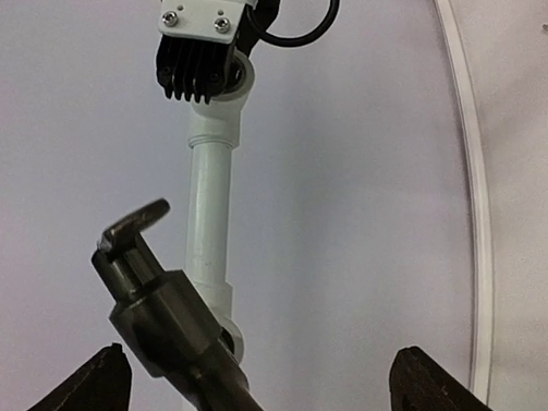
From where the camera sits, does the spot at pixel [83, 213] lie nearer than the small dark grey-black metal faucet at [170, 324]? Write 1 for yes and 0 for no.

0

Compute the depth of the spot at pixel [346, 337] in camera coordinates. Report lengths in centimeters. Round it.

45

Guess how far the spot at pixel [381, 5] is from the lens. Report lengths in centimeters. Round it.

61

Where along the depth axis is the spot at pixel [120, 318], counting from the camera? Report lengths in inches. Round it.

4

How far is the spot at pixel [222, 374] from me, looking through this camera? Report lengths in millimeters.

110

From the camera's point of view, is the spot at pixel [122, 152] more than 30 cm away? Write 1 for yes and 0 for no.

1

